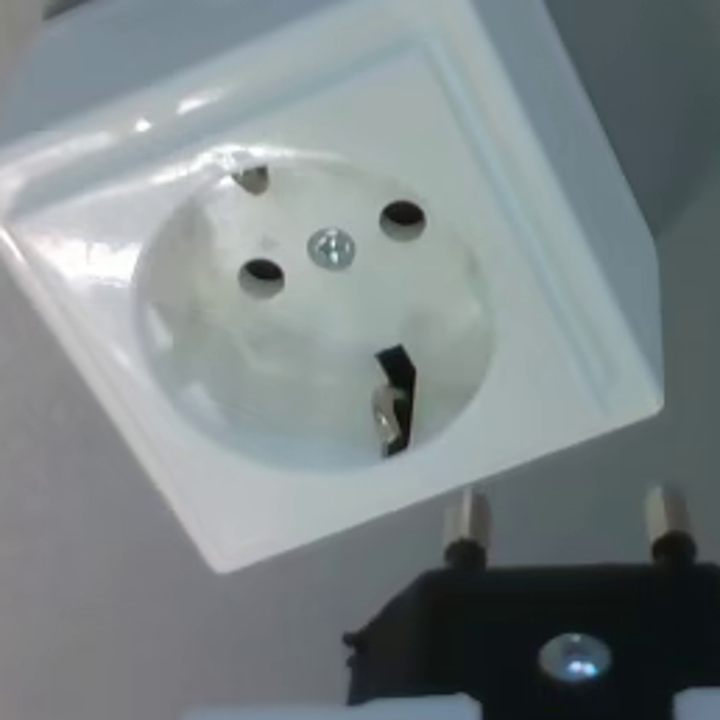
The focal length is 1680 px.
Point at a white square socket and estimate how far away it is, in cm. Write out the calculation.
Pixel: (297, 182)
Edges: (65, 346), (592, 110)
Apparent span = sqrt((592 - 65)^2 + (346 - 110)^2) = 577 px
Physical span: about 7.2 cm
Distance from the camera = focal length * physical span / apparent span = 1680 * 7.2 / 577 = 21.0 cm
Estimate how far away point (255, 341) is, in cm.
20.6
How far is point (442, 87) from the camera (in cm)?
17.5
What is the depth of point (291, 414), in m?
0.203
